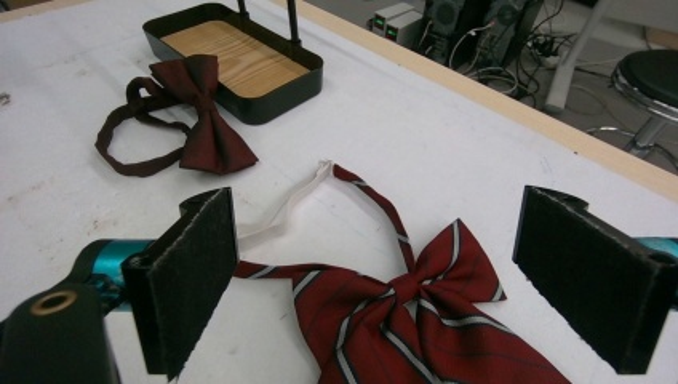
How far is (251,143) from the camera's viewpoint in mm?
305

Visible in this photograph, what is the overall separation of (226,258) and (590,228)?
0.282 ft

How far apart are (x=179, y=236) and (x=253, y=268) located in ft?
0.501

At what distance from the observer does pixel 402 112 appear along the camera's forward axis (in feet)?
1.120

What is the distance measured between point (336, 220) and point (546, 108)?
1.437m

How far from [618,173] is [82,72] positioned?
52.9cm

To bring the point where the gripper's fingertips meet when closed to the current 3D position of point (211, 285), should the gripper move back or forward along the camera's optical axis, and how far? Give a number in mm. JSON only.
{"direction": "back", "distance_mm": 29}

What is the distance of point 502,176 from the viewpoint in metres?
0.291

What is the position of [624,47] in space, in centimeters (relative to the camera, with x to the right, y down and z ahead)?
(152.0, -76.8, 183.8)

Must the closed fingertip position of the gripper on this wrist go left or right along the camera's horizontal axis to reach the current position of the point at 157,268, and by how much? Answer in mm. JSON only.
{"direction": "left", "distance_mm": 42}

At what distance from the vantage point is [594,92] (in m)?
1.551

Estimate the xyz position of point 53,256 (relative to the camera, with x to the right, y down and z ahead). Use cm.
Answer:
(-18.8, 4.3, 22.7)

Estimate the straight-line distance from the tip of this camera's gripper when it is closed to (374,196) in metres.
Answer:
0.152

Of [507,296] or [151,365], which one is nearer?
[151,365]

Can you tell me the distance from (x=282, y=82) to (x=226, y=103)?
6.2 cm

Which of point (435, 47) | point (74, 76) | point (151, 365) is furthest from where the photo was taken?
point (435, 47)

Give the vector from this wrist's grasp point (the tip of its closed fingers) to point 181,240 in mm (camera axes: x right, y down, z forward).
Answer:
(-41, 4, -42)

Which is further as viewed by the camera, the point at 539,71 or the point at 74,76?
the point at 539,71

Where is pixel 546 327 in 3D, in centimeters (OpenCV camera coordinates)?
(12.6, 8.3, 21.0)

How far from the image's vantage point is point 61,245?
0.764 ft

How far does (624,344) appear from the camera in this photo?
0.067m

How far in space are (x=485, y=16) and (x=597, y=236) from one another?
1.682 m

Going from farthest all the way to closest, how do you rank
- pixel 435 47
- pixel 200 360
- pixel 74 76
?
pixel 435 47 > pixel 74 76 > pixel 200 360

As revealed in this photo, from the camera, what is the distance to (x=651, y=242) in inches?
2.82

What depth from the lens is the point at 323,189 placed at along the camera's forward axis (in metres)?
0.274

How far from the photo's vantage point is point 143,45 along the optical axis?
40.6 centimetres

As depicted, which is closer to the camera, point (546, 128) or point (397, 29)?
point (546, 128)
